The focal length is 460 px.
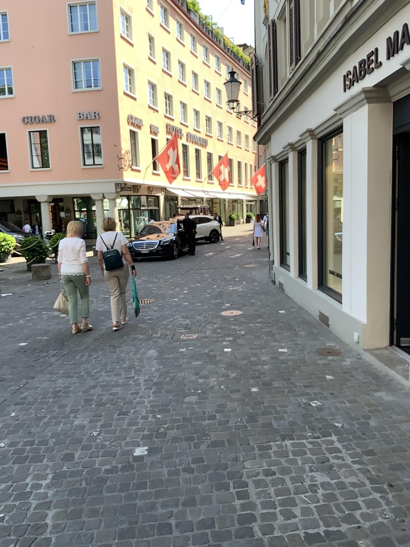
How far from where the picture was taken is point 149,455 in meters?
3.04

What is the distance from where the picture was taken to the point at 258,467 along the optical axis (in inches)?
110

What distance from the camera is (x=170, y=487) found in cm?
267

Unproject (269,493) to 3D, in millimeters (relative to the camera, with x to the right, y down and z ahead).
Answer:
(352, 1235, 2549)

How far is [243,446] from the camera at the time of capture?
3.07m

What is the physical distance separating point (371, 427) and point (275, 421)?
673 millimetres

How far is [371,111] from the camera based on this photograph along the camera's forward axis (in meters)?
4.45

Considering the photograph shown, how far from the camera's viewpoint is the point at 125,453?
10.1ft

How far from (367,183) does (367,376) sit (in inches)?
74.5

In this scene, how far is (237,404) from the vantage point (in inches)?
148

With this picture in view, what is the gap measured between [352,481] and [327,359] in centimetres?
212

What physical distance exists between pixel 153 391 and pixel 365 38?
3811 mm

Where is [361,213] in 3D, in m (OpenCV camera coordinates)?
(1.61, -0.60, 4.75)

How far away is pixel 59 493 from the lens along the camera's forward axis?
269cm

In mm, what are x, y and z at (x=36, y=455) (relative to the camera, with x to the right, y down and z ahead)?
(-1164, 1258, 3141)

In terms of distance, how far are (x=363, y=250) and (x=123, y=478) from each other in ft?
10.6

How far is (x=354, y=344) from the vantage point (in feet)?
16.4
